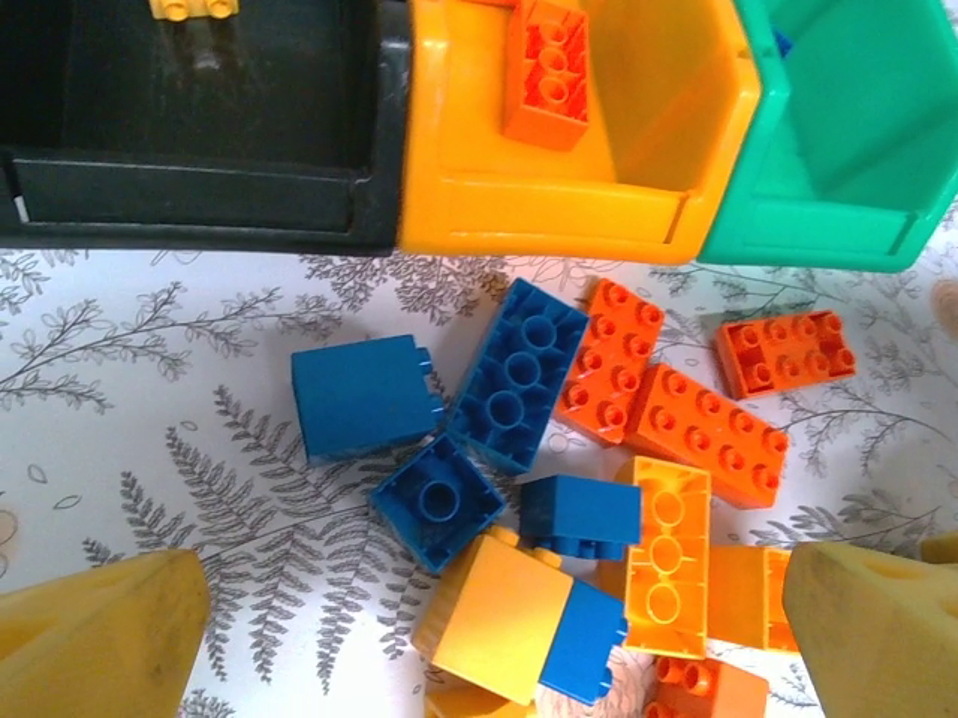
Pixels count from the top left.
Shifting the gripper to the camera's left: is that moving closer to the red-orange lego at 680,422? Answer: no
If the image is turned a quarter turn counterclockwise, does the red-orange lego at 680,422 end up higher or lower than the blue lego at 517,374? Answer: higher
